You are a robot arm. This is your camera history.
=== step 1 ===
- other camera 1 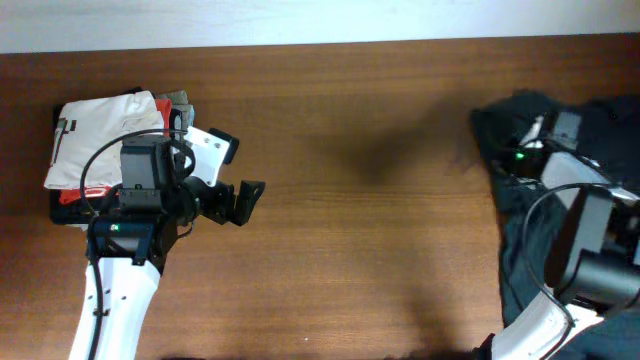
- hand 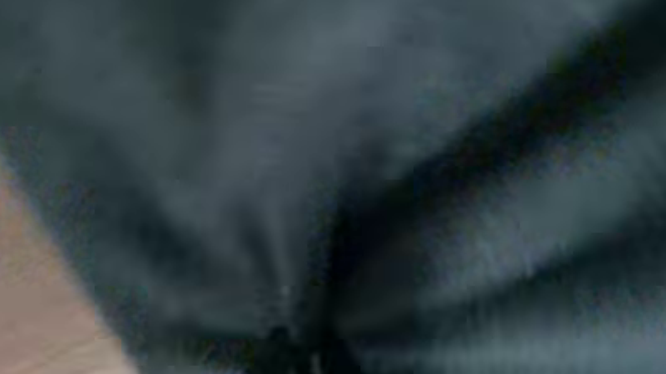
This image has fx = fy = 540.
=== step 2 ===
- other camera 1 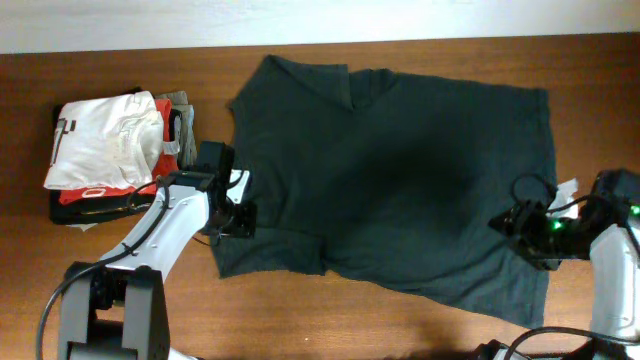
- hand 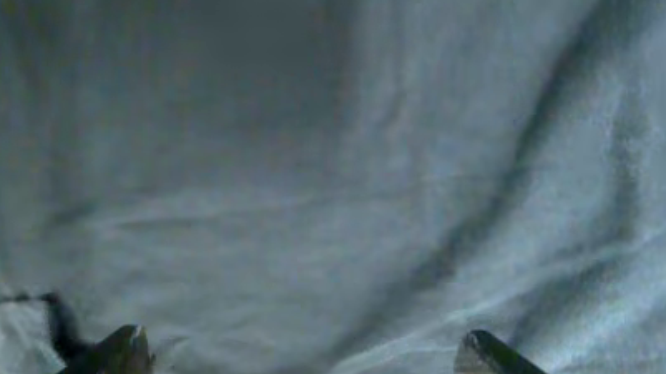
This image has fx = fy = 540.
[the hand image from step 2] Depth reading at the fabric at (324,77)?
8.2 in.

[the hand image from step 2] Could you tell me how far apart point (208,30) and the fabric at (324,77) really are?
2.3 in.

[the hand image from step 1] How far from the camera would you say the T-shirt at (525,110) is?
4.1 in.

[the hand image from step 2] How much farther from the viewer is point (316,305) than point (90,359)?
7.2 in.

